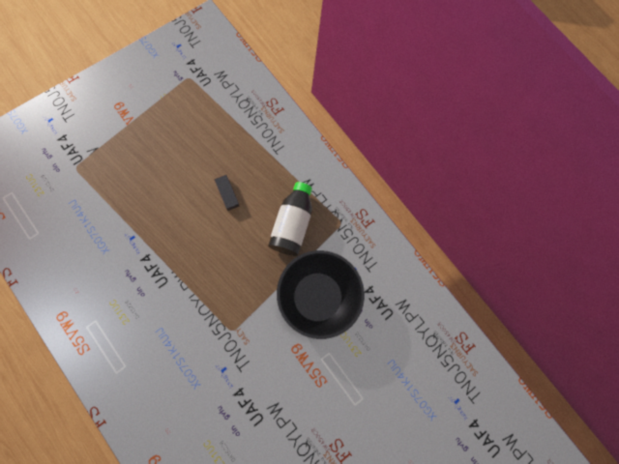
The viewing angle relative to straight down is 14°.
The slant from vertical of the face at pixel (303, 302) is 90°.
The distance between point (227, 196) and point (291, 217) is 0.120 m.
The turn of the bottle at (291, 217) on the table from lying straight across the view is 73°.
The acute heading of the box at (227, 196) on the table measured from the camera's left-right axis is 66°.
